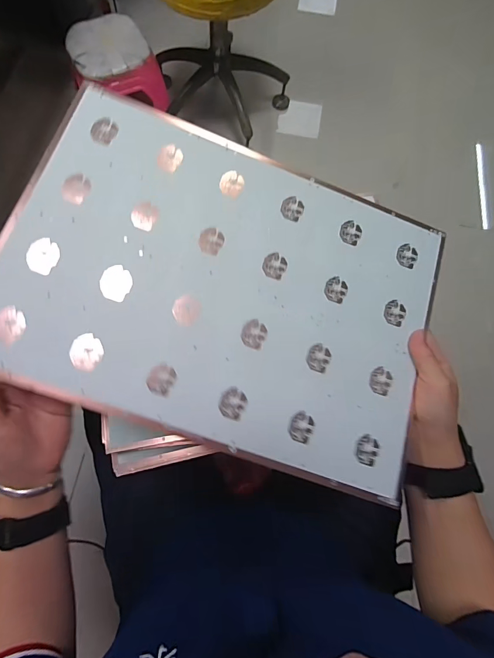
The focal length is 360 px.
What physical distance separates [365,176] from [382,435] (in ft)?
5.88

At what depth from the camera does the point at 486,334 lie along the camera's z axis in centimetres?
204.8

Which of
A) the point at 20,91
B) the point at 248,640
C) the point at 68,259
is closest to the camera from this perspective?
the point at 248,640

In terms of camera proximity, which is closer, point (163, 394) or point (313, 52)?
point (163, 394)

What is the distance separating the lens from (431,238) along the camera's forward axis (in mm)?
413

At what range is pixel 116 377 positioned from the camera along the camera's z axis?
0.31m

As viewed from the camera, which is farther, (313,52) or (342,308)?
(313,52)

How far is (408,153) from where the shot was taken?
1656mm

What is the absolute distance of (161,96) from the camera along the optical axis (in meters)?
1.00

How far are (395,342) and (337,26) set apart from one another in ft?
6.37

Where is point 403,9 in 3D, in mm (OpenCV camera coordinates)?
(687, -1419, 1539)

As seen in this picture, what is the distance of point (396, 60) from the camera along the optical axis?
1.64m

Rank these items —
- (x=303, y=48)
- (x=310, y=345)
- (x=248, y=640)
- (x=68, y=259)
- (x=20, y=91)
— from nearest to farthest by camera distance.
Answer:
(x=248, y=640)
(x=68, y=259)
(x=310, y=345)
(x=20, y=91)
(x=303, y=48)

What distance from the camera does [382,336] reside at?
386 mm

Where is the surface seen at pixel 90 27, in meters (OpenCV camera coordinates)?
(-0.432, -0.837, 0.883)

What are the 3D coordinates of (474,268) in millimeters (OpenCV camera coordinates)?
(1156, -321, 1934)

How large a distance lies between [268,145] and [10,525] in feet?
3.70

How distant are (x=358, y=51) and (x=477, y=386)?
184.3 centimetres

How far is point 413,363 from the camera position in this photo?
38.7 cm

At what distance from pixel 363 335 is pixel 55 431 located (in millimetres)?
319

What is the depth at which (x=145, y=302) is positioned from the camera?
32.0 centimetres

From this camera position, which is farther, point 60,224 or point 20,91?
point 20,91

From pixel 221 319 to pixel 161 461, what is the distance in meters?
0.22
